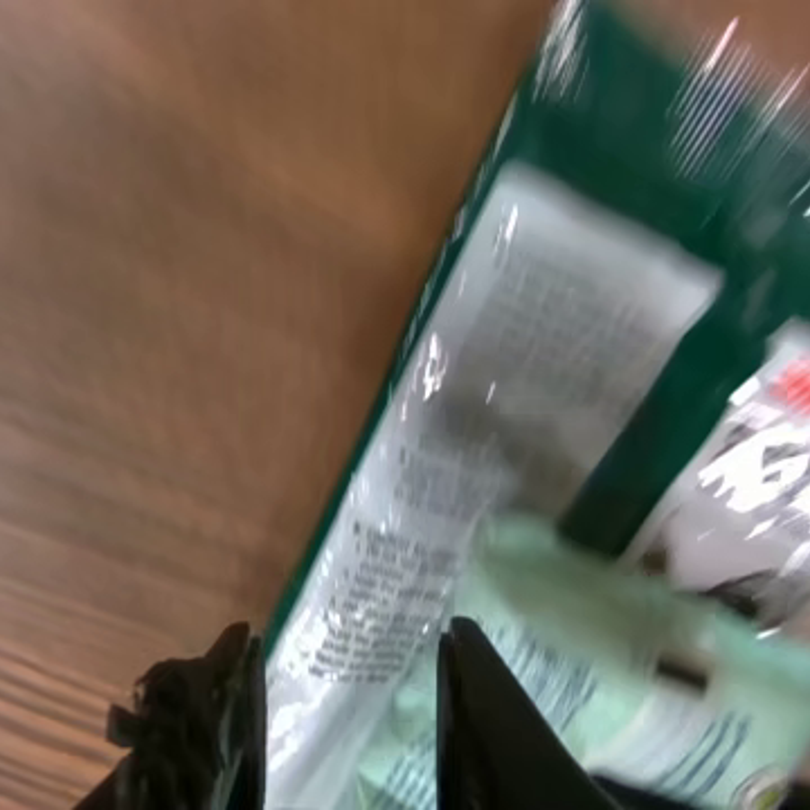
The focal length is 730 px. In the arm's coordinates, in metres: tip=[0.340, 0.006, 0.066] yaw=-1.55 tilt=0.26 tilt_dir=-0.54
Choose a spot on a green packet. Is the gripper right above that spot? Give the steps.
Green packet: at (682, 700)
Where the gripper would land: (308, 473)
Offset right in the image ≈ 0.078 m
Offset up in the image ≈ -0.043 m
Image right, in the arm's axes = (cos(yaw), sin(yaw)) = (cos(-1.55), sin(-1.55)) = (0.021, -1.000)
Image up, in the arm's axes = (-sin(yaw), cos(yaw)) = (1.000, 0.021)
Move = offset right × image right + offset up × image up = 0.078 × (0.021, -1.000) + (-0.043) × (1.000, 0.021) = (-0.041, -0.079) m
Target = tip + move = (0.340, 0.006) + (-0.041, -0.079) = (0.299, -0.073) m
Length of the move = √((-0.041)² + (-0.079)²) = 0.089 m
Lined up (within 0.02 m)? 0.089 ≥ 0.02, so no
